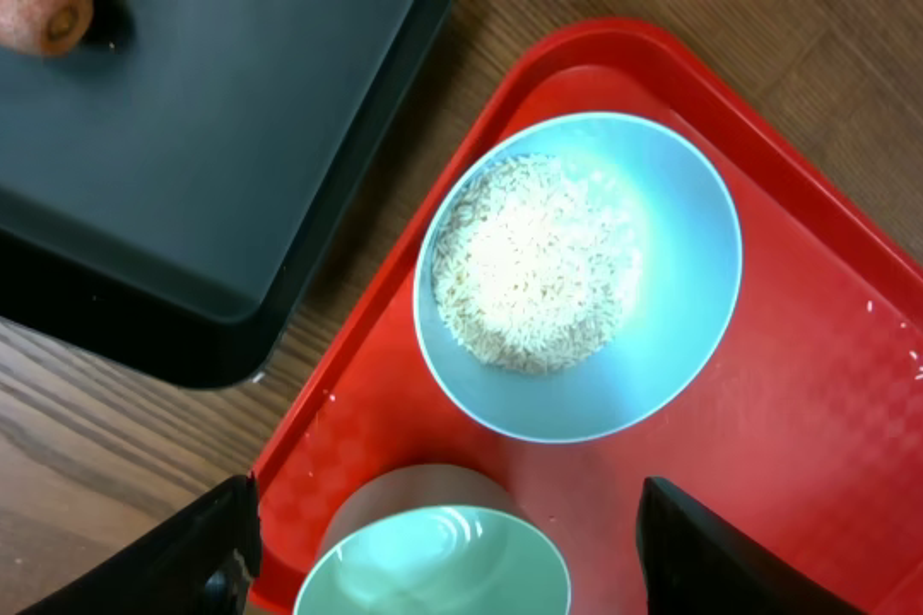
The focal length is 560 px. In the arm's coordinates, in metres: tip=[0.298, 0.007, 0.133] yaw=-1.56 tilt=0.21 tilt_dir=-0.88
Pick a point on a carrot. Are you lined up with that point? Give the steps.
Carrot: pixel (38, 26)
Where the gripper would land: (394, 287)
Offset right in the picture ≈ -0.098 m
Offset up in the picture ≈ 0.087 m
Picture right, in the arm's axes = (cos(yaw), sin(yaw)) = (cos(-1.56), sin(-1.56)) = (0.011, -1.000)
Picture up, in the arm's axes = (-sin(yaw), cos(yaw)) = (1.000, 0.011)
Move = offset right * picture right + offset up * picture up = -0.098 * (0.011, -1.000) + 0.087 * (1.000, 0.011) = (0.086, 0.099) m
Target = tip + move = (0.298, 0.007) + (0.086, 0.099) = (0.384, 0.106) m
Distance to move = sqrt(0.086^2 + 0.099^2) = 0.131 m
Lined up (within 0.02 m)? 0.131 >= 0.02, so no
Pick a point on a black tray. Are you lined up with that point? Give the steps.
Black tray: pixel (134, 173)
Where the gripper would land: (394, 287)
Offset right in the picture ≈ -0.093 m
Offset up in the picture ≈ 0.044 m
Picture right, in the arm's axes = (cos(yaw), sin(yaw)) = (cos(-1.56), sin(-1.56)) = (0.011, -1.000)
Picture up, in the arm's axes = (-sin(yaw), cos(yaw)) = (1.000, 0.011)
Move = offset right * picture right + offset up * picture up = -0.093 * (0.011, -1.000) + 0.044 * (1.000, 0.011) = (0.043, 0.093) m
Target = tip + move = (0.298, 0.007) + (0.043, 0.093) = (0.341, 0.100) m
Distance to move = sqrt(0.043^2 + 0.093^2) = 0.102 m
Lined up (within 0.02 m)? 0.102 >= 0.02, so no
